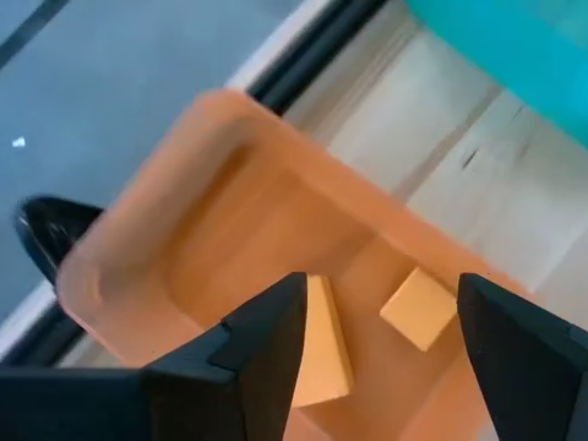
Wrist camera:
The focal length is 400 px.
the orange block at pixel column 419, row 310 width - 2.8 cm
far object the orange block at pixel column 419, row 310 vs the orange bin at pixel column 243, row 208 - The orange bin
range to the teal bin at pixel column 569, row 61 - 18.1 cm
